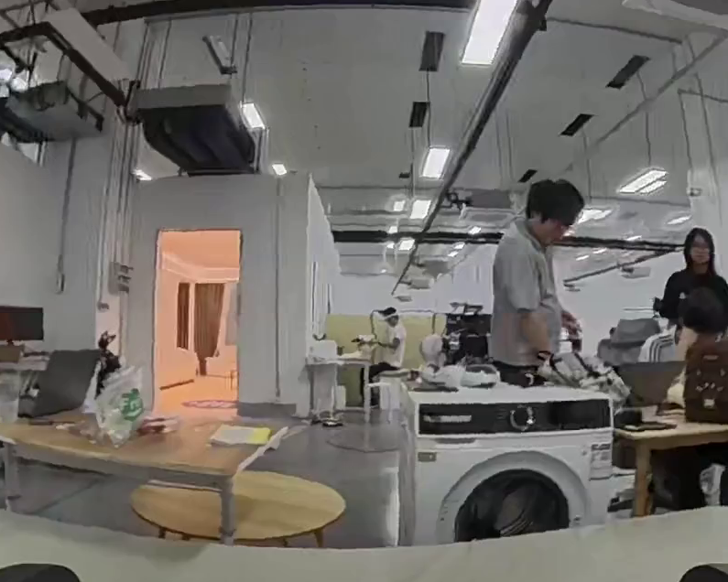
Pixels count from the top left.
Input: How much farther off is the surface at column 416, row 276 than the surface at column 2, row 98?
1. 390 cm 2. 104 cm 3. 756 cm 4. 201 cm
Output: 1
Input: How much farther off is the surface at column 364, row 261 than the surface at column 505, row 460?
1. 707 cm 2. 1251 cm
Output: 1
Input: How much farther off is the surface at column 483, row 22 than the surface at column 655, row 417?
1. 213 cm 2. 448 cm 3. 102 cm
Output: 1
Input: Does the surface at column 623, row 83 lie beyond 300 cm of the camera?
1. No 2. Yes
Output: 2
